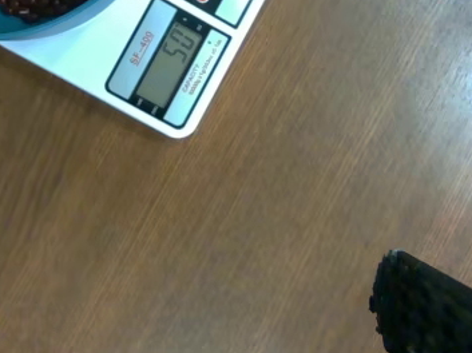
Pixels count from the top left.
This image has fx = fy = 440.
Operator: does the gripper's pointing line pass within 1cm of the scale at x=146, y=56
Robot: no
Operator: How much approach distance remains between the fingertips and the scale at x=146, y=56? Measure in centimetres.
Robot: 19.0
